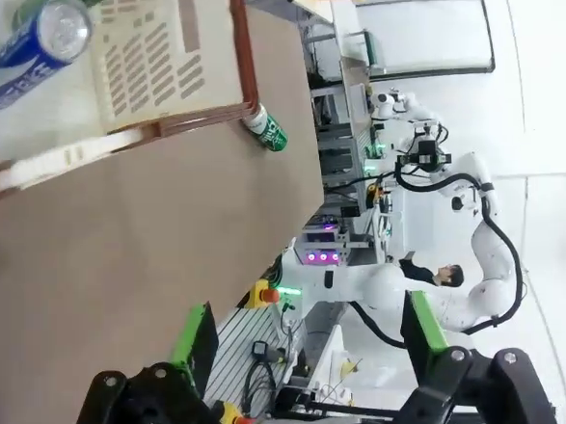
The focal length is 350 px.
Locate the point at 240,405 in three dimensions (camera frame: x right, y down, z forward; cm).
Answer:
(-12.0, 53.8, 86.9)

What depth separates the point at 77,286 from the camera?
1.102ft

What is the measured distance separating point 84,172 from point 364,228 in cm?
278.5

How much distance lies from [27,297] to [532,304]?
14.820 feet

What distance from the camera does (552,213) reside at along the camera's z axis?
3.69m

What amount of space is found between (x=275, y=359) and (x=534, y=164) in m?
4.28

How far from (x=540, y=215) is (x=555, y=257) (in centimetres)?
72.9

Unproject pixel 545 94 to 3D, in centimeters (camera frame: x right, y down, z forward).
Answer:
(321.5, -144.3, 326.7)

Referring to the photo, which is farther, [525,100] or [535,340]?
[525,100]

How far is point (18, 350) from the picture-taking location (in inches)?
10.06

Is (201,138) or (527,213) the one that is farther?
(527,213)

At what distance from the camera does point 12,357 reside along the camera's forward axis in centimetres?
24.7

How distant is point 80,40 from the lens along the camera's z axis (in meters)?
0.20

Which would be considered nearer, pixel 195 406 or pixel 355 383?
pixel 195 406

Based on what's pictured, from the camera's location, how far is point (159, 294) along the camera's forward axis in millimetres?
460

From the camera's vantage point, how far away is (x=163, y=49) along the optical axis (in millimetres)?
307

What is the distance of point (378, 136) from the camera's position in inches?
128.27
